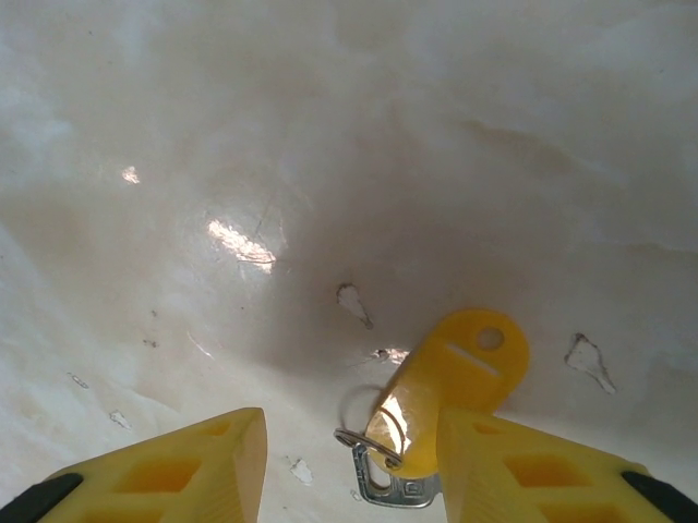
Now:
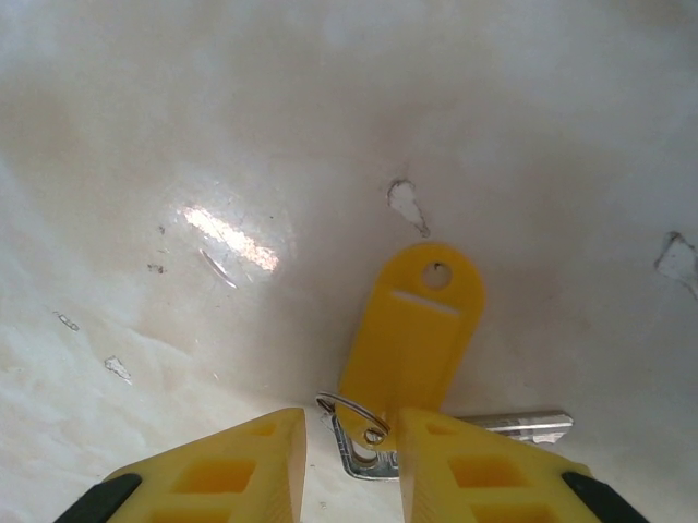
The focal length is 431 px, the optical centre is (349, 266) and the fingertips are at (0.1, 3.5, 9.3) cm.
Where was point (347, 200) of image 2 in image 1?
[303, 297]
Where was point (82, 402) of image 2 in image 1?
[91, 446]
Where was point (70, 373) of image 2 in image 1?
[81, 422]
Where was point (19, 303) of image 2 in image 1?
[39, 365]
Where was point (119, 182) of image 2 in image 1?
[119, 275]
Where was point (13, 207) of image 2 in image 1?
[35, 290]
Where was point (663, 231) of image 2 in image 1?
[570, 332]
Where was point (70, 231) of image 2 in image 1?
[80, 311]
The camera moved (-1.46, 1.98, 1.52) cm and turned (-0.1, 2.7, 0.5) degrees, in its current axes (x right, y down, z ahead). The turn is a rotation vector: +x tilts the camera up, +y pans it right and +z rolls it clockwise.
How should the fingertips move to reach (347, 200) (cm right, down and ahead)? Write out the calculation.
Match in image 1: (303, 297)
Lens distortion: small
Corrected for the turn = (303, 297) rotated by (0.1, -2.7, -0.5) degrees = (283, 297)
Shift in y = 297 − 200 = 97 px
Pixels from centre = 297 − 266 = 31 px
Depth = (focal length × move down − pixels from centre × move ahead) ÷ shift = (431 × 1.98 − 31 × 1.52) ÷ 97 = (853.38 − 47.12) ÷ 97 = 806.26 ÷ 97 = 8.3 cm
Right of the camera = (x − centre x) × depth ÷ focal length = (347 − 349) × 8.3 ÷ 431 = 0.0 cm
Down from the camera = (y − centre y) × depth ÷ focal length = (200 − 266) × 8.3 ÷ 431 = -1.3 cm
Offset = (right, down, depth) − fingertips = (0.0, -1.3, 8.3) − (0.1, 3.5, 9.3) = (-0.1, -4.8, -1.0) cm
Between the fingers? no
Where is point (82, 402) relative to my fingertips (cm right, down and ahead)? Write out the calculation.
Match in image 1: (91, 446)
Lens distortion: small
Corrected for the turn = (91, 446) rotated by (0.1, -2.7, -0.5) degrees = (64, 453)
Shift in y = 453 − 402 = 51 px
Pixels from centre = 453 − 266 = 187 px
Depth = (focal length × move down − pixels from centre × move ahead) ÷ shift = (431 × 1.98 − 187 × 1.52) ÷ 51 = (853.38 − 284.24) ÷ 51 = 569.14 ÷ 51 = 11.2 cm
Right of the camera = (x − centre x) × depth ÷ focal length = (82 − 349) × 11.2 ÷ 431 = -6.9 cm
Down from the camera = (y − centre y) × depth ÷ focal length = (402 − 266) × 11.2 ÷ 431 = 3.5 cm
Offset = (right, down, depth) − fingertips = (-6.9, 3.5, 11.2) − (0.1, 3.5, 9.3) = (-7.0, 0.0, 1.9) cm
Between the fingers? no
